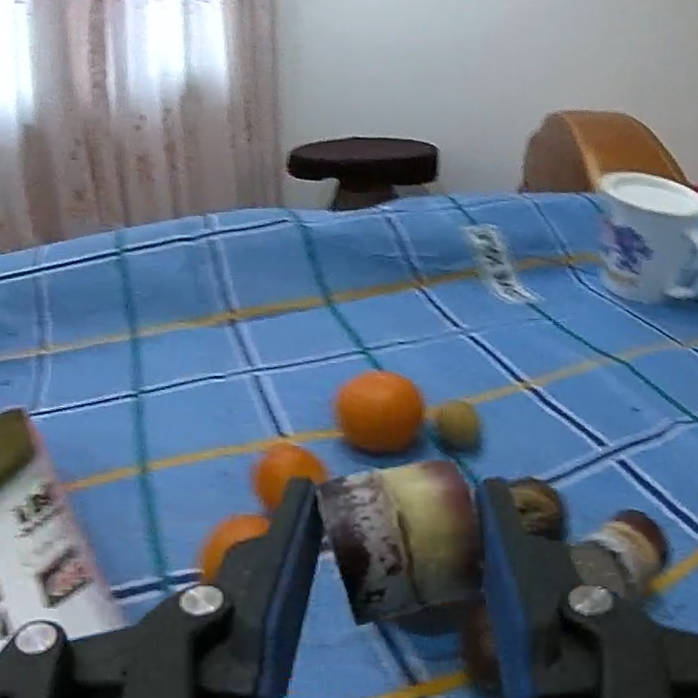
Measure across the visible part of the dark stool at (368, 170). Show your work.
Actual span: about 55.1 cm
Edge pixels: (296, 179), (439, 163)
Span in the image = sqrt((439 - 296)^2 + (179 - 163)^2) = 144 px
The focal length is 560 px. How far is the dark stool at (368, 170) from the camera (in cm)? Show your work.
Distance = focal length * actual span / span in the image = 560 * 55.1 / 144 = 214.3 cm
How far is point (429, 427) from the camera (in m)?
0.31
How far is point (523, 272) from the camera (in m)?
0.50
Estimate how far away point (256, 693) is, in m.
0.06
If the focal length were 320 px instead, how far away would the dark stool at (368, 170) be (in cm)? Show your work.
Distance = focal length * actual span / span in the image = 320 * 55.1 / 144 = 122.4 cm
